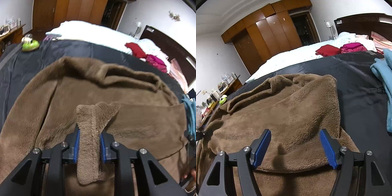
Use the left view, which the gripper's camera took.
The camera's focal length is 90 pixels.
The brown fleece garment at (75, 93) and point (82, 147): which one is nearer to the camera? point (82, 147)
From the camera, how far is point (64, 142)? 72 millimetres
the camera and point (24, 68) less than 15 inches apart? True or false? true
